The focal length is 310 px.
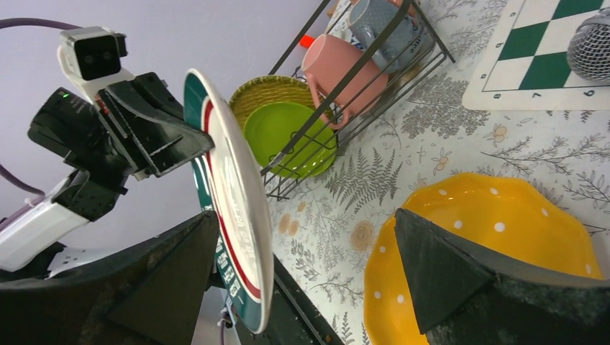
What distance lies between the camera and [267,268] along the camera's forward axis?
6.42 inches

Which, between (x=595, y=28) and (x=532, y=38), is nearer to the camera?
(x=595, y=28)

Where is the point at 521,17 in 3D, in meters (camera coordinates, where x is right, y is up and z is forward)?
(0.222, 0.165, 0.321)

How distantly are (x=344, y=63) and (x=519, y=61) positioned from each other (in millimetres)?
194

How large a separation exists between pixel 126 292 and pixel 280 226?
0.516 meters

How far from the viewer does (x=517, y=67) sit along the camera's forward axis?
30.1 centimetres

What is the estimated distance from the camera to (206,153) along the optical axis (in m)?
0.301

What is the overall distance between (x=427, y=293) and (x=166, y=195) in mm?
825

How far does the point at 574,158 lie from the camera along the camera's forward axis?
9.20 inches

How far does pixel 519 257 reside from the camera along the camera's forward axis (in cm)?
22.9

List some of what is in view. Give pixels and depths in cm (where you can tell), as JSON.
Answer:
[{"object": "held plate", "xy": [233, 195]}, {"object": "pink mug", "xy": [338, 68], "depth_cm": 40.7}, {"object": "grey mug", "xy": [395, 46]}, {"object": "lime-green plate", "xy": [284, 137]}]

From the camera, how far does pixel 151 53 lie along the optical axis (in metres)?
0.736

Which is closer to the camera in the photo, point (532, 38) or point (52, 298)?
point (52, 298)

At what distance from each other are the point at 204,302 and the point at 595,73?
783 millimetres

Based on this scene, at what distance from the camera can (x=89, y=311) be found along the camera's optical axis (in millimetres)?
61

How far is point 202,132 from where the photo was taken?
0.927 feet

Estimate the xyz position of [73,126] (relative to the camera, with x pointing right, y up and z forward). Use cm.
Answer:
(-26.4, 5.6, 34.6)
